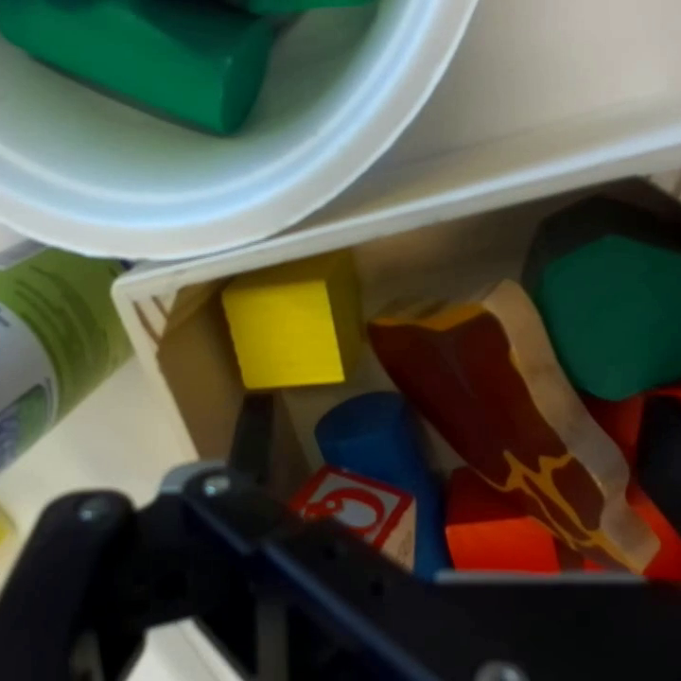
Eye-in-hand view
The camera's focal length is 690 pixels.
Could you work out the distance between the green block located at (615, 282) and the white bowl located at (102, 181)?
Around 4.5 inches
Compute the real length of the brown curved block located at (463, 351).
Around 3.2 inches
